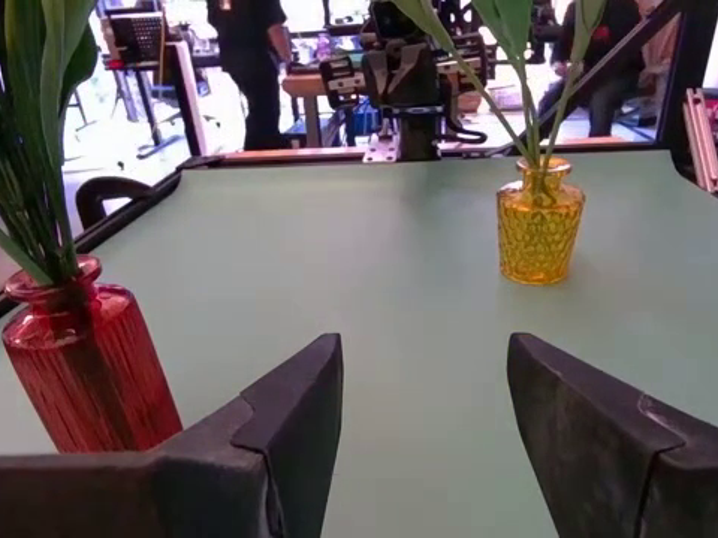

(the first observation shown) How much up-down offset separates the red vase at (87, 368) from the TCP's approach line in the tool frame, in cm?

down by 5.0

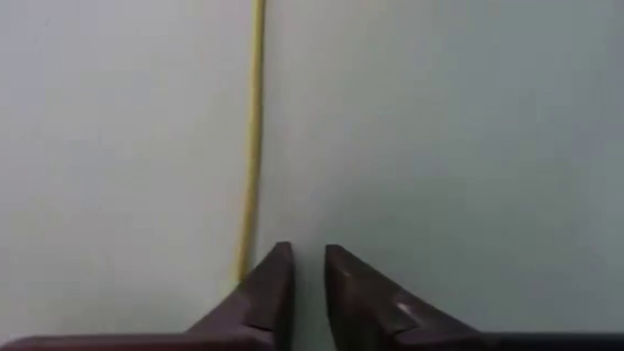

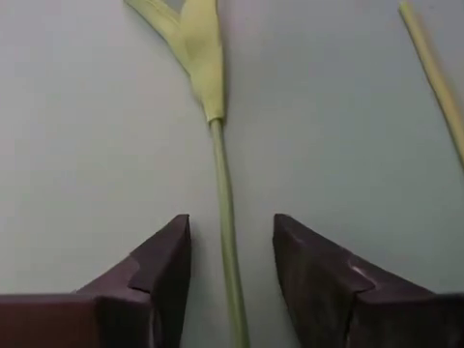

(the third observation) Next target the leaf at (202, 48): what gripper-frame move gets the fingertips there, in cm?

left by 1.1, up by 6.1, forward by 4.3

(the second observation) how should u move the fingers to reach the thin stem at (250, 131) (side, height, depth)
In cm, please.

left by 1.9, up by 3.7, forward by 2.1

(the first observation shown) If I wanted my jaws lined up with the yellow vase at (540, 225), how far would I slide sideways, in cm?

right by 11.9

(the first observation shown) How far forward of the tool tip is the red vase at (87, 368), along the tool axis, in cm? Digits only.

7.7

